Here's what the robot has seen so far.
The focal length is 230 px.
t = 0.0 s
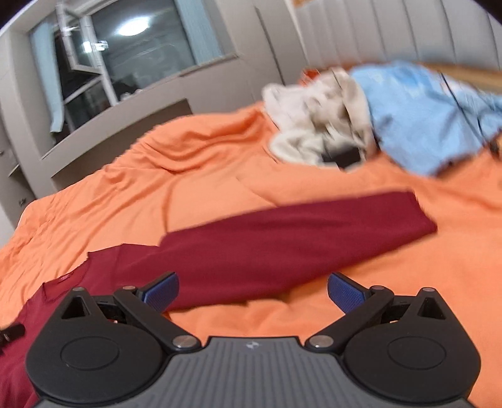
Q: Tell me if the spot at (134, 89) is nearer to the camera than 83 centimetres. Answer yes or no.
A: no
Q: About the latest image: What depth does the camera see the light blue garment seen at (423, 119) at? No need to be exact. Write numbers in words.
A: twenty-eight centimetres
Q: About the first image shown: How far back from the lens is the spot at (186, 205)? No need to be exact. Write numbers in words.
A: forty-one centimetres
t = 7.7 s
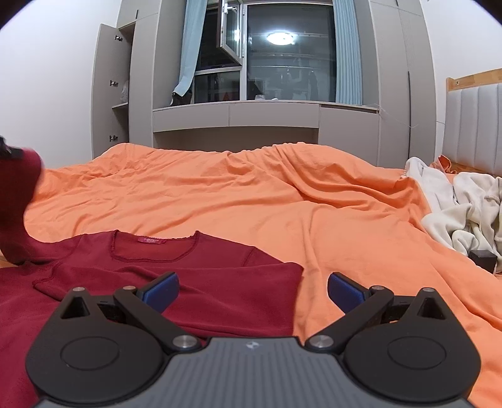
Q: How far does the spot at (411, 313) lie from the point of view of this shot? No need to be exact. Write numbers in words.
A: six centimetres
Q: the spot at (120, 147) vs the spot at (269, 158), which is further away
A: the spot at (120, 147)
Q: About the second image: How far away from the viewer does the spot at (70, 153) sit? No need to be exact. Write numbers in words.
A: one hundred forty-seven centimetres
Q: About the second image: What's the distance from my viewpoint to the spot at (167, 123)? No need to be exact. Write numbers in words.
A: one hundred seventy-seven centimetres
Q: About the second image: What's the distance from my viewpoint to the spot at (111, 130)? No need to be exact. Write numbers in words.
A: one hundred ninety centimetres
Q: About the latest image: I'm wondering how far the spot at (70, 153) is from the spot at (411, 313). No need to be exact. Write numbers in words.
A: two hundred twenty-two centimetres
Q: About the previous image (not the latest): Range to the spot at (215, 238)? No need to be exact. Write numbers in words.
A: thirty-one centimetres
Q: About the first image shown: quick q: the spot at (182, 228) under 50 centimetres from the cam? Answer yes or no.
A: yes
